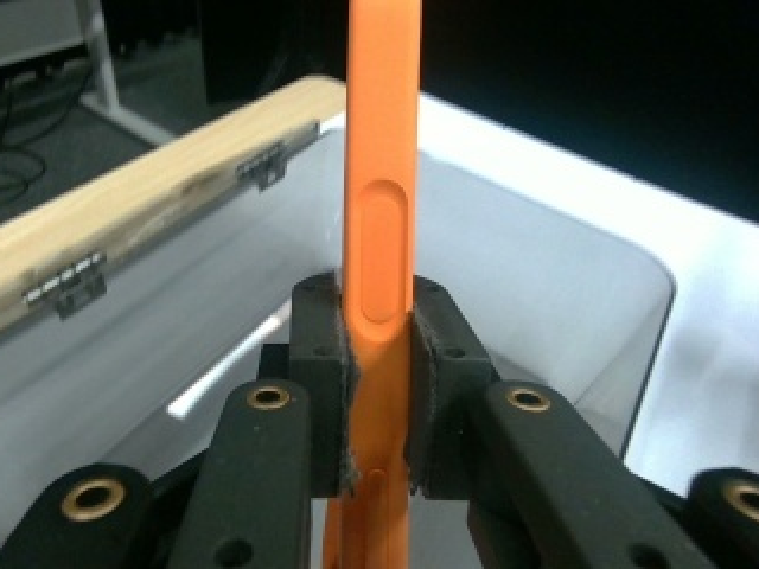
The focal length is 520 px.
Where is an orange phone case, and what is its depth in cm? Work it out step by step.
Position in the image: (366, 515)
Opposite edges: (344, 283), (410, 285)
Span in the image = sqrt((410 - 344)^2 + (285 - 283)^2) = 66 px
Physical span: about 1.2 cm
Distance = focal length * physical span / span in the image = 520 * 1.2 / 66 = 9.5 cm
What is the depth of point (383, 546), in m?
0.091
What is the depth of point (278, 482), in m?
0.056
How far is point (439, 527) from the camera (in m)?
0.228
